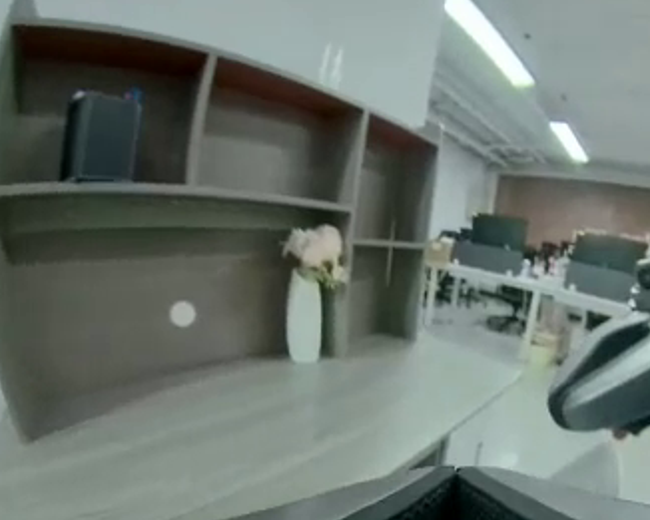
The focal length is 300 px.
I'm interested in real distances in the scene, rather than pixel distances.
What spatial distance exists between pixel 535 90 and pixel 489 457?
354.6 centimetres

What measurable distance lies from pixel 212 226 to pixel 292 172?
20.5 centimetres

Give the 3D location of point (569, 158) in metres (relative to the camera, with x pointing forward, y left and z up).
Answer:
(3.746, -3.645, 1.862)

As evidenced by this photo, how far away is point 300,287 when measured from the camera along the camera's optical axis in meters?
0.648

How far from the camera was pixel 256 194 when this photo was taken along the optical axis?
1.789ft

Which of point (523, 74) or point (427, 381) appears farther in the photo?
point (523, 74)

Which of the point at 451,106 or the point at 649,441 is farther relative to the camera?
the point at 451,106

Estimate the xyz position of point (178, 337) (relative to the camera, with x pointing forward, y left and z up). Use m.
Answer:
(0.623, 0.302, -0.143)

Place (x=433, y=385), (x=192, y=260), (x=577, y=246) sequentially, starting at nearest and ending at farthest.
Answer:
(x=433, y=385)
(x=192, y=260)
(x=577, y=246)

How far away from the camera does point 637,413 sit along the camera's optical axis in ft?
0.251

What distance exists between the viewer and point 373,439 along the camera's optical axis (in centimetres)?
40.3

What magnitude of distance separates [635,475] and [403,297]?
1542mm

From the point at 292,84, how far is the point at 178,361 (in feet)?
1.869

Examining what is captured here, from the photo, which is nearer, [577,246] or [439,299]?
[577,246]

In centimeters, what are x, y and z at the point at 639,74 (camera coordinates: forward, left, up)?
(160.7, -249.7, 191.6)

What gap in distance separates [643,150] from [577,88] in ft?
5.802

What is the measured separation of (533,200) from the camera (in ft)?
14.269

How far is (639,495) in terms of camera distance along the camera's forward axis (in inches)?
22.69

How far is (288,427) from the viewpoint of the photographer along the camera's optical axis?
17.30 inches

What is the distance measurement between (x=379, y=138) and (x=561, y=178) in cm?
498.3

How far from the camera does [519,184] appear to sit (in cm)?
455.3

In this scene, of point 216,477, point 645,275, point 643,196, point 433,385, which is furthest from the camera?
point 643,196

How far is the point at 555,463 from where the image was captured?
964mm
